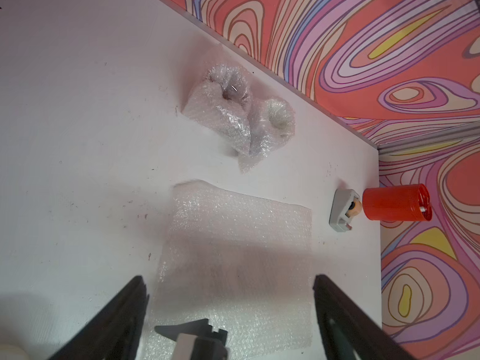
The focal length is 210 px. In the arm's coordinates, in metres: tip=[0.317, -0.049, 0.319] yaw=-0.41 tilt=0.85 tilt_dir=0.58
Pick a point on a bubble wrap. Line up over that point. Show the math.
Bubble wrap: at (235, 262)
Going straight down, the gripper lands at: (131, 237)
Offset right in the picture ~ 0.203 m
Offset up in the picture ~ -0.055 m
Picture right, in the arm's axes = (cos(yaw), sin(yaw)) = (cos(-0.41), sin(-0.41)) = (0.917, -0.399)
Picture up, in the arm's axes = (-sin(yaw), cos(yaw)) = (0.399, 0.917)
Move = offset right * picture right + offset up * picture up = 0.203 * (0.917, -0.399) + (-0.055) * (0.399, 0.917) = (0.164, -0.131) m
Goal = tip + move = (0.317, -0.049) + (0.164, -0.131) = (0.481, -0.180) m
Length of the move = sqrt(0.164**2 + (-0.131)**2) = 0.210 m
Lined up before the move (within 0.02 m)? 0.210 >= 0.02, so no
